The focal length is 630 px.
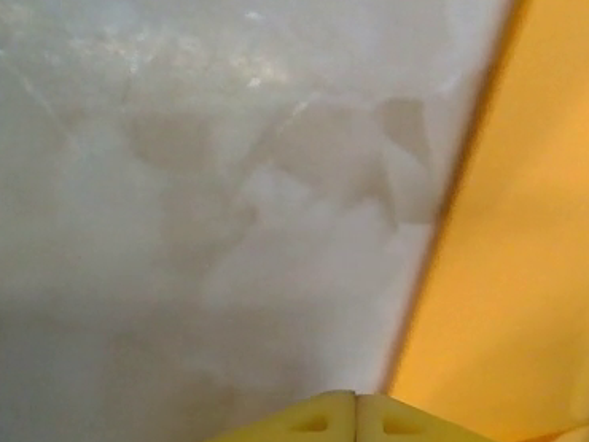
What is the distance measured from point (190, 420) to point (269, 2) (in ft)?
0.179

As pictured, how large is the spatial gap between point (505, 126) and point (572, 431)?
0.103m

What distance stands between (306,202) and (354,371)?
0.033m

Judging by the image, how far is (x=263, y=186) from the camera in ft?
0.261

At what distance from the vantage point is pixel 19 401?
0.230 ft

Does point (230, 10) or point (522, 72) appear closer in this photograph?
point (230, 10)

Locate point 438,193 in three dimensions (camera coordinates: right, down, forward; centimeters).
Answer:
(2.4, -0.5, 10.1)

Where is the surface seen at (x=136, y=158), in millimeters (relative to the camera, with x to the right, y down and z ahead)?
(-17, -7, 68)

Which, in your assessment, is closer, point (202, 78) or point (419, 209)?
point (202, 78)

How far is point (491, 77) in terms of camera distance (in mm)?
99

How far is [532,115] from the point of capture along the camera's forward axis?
0.108 metres

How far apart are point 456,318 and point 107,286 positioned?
0.067 m

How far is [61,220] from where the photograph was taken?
6.6cm

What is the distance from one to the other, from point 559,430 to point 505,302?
6.1 cm

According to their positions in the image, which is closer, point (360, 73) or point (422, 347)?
point (360, 73)

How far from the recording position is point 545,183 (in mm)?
117

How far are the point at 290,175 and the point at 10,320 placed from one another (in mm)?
36

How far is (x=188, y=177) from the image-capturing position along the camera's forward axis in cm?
7.3

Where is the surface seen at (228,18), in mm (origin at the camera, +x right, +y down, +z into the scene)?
(-7, -22, 69)

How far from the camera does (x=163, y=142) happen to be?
7.0 cm

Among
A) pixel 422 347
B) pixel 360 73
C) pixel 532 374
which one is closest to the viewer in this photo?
pixel 360 73

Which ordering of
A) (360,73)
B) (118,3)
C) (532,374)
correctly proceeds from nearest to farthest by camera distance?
(118,3)
(360,73)
(532,374)

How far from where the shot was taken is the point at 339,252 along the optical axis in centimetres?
9.2
